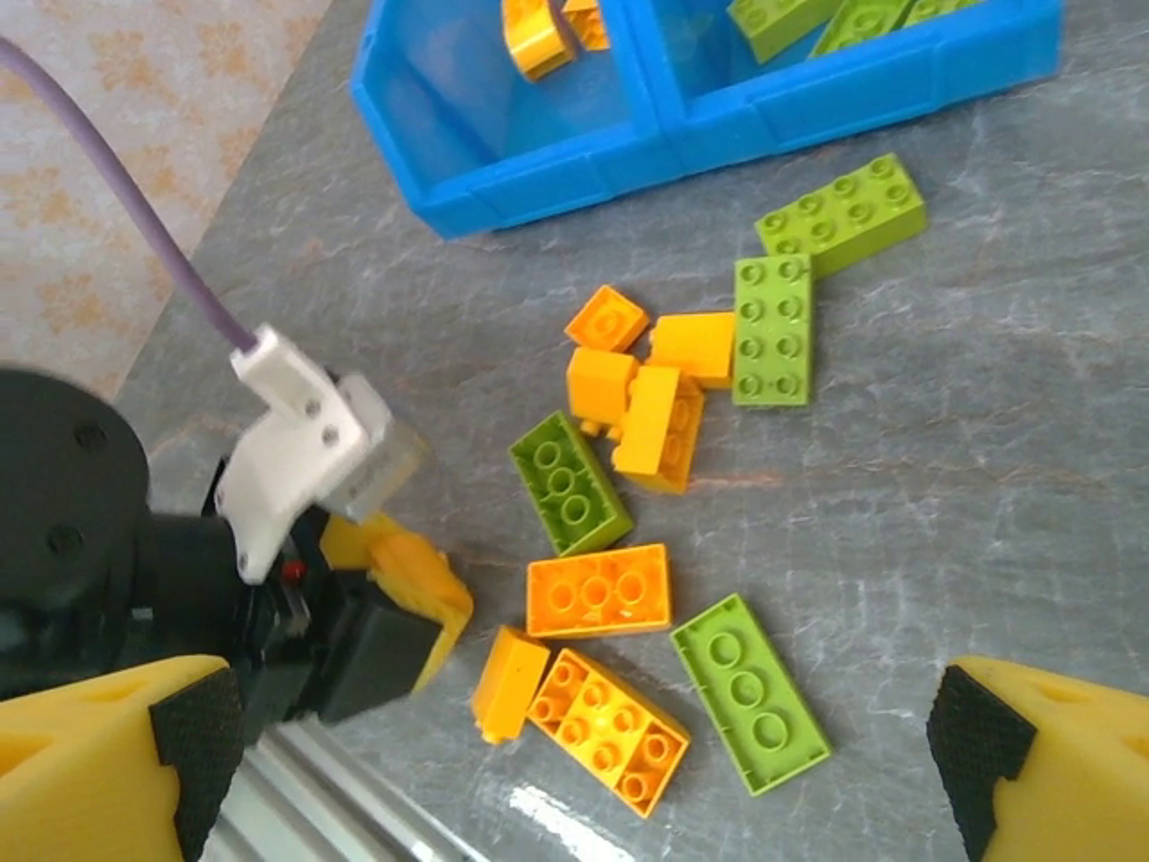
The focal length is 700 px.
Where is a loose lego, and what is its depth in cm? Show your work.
Pixel: (596, 589)
Edges: (594, 553), (602, 635)
Apparent size = sqrt((602 - 594)**2 + (635 - 553)**2) = 82 px
Physical size ~ 3.5 cm
Distance = focal length * physical size / apparent size = 700 * 3.5 / 82 = 29.9 cm
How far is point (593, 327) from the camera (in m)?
0.350
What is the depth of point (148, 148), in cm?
65.0
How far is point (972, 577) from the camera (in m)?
0.245
